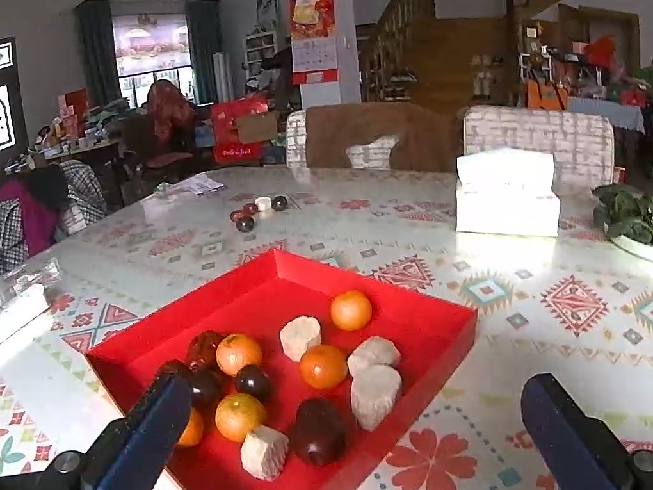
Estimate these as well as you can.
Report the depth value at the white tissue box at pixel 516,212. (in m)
Roughly 0.470 meters from the viewpoint.

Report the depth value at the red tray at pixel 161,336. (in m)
Roughly 0.325 meters from the viewpoint.

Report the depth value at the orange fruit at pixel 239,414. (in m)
Roughly 0.221 meters from the viewpoint.

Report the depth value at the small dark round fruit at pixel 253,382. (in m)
Roughly 0.256 meters from the viewpoint.

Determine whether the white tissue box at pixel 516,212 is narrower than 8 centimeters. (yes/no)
yes

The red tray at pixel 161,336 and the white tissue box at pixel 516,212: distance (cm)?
~42.9 centimeters

